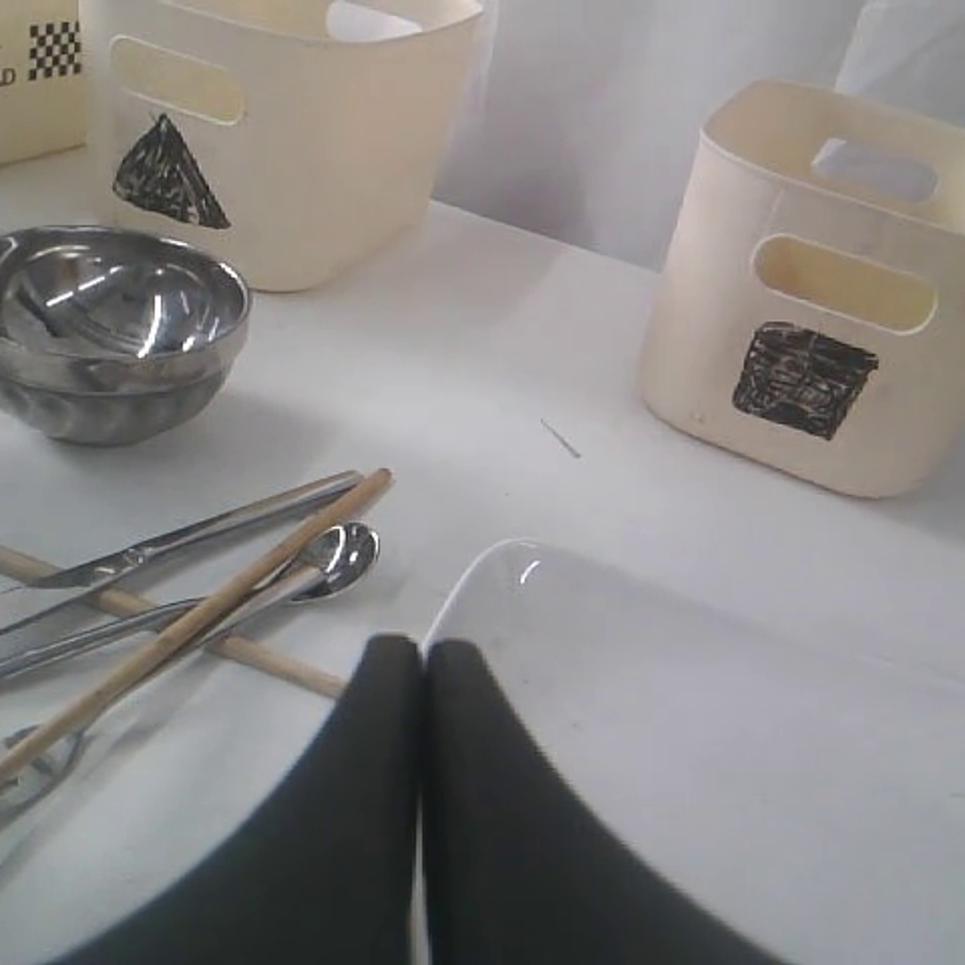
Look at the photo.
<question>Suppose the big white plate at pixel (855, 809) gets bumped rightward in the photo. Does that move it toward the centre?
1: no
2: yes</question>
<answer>1</answer>
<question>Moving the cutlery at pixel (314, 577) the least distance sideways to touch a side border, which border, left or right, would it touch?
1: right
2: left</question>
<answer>2</answer>
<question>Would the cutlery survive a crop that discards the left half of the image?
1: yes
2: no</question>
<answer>2</answer>
